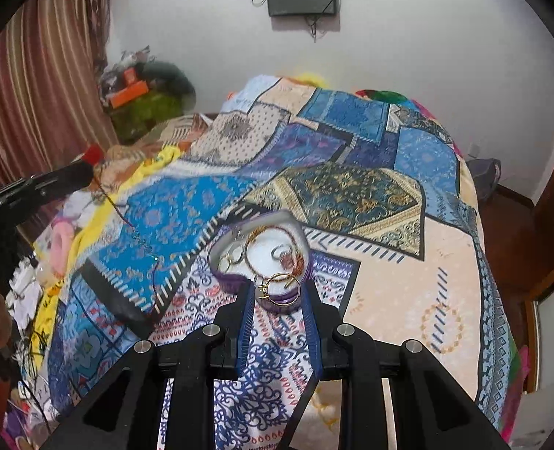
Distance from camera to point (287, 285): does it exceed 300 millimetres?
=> Nope
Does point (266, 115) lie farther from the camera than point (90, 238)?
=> Yep
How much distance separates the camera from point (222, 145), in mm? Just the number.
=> 555
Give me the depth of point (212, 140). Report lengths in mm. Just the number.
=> 588
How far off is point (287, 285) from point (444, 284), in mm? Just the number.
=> 178
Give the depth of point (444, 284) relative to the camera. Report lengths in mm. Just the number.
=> 195
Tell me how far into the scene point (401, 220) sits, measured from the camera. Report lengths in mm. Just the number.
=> 263
